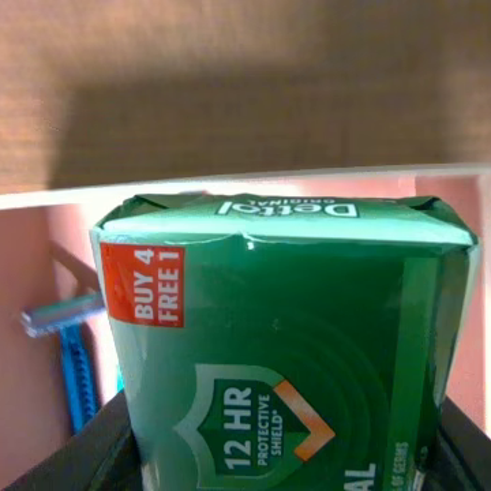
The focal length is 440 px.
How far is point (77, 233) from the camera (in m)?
0.22
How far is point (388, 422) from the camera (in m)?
0.06
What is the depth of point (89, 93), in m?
0.22
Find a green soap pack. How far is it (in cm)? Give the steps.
Position in the image: (287, 299)
Opposite edges: (116, 343), (456, 343)
Size in the image = 456 - 116 = 340 px
Actual size ≈ 4.7 cm
Distance = focal length × actual size / size in the image = 440 × 4.7 / 340 = 6.1 cm
